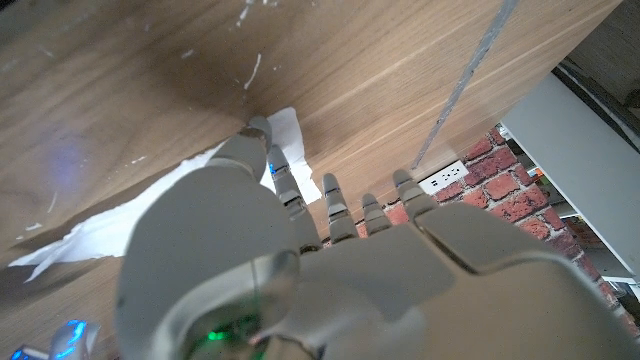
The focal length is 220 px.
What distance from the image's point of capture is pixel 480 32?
183mm

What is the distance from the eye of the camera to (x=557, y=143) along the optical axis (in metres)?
1.26

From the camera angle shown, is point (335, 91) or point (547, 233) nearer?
point (335, 91)

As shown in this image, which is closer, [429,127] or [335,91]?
[335,91]

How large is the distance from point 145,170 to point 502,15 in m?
0.28

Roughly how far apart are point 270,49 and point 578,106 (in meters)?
1.98

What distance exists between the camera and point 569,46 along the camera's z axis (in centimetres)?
30.6

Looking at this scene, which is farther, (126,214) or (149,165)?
(126,214)

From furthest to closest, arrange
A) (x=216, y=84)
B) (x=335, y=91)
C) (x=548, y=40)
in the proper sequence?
(x=548, y=40), (x=335, y=91), (x=216, y=84)

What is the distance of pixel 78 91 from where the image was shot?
8.9cm

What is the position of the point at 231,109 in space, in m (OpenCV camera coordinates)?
(-0.049, -0.041, 0.131)

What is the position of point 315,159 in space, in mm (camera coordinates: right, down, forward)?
(0, -25, 232)

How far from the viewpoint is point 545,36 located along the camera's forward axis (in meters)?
0.25

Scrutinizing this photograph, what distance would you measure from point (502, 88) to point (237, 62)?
378 mm

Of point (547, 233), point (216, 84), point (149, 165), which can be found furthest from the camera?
point (547, 233)

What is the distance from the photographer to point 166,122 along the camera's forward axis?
11.8cm

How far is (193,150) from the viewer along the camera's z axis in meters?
0.14

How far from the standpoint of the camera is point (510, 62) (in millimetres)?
259

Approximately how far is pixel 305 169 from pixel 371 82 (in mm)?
102

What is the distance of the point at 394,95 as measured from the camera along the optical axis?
20.1cm

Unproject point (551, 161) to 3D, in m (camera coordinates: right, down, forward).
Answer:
(1.326, -0.124, 1.248)

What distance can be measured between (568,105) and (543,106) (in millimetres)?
127

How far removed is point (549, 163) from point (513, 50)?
1496 mm
